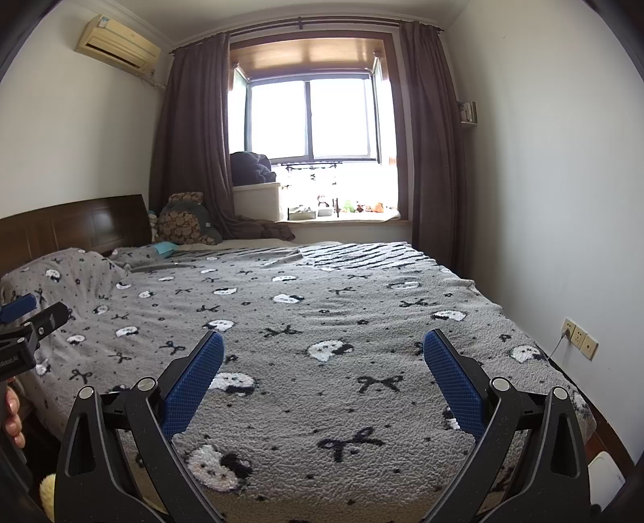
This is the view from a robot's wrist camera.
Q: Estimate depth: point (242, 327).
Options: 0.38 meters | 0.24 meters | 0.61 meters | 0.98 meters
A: 0.61 meters
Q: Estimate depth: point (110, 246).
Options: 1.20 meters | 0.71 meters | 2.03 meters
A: 1.20 meters
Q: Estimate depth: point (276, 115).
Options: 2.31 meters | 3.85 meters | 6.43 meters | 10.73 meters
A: 2.31 meters
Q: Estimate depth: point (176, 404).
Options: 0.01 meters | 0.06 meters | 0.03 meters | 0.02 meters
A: 0.06 meters
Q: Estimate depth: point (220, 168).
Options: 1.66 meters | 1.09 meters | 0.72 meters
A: 1.66 meters
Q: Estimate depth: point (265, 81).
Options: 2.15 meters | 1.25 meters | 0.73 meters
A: 2.15 meters
